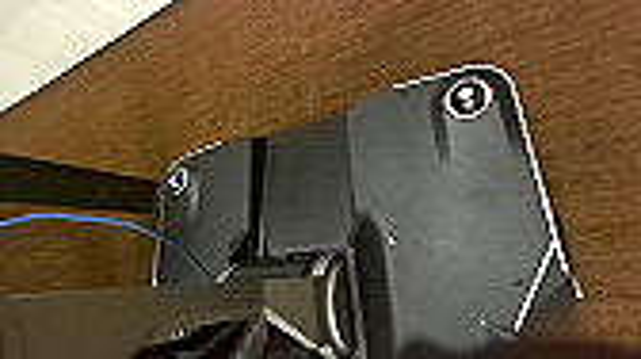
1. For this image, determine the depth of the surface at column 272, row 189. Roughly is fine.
625 millimetres or so.
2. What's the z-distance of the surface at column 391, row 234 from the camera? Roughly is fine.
463 millimetres.
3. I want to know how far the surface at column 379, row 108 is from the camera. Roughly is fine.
Roughly 516 millimetres.
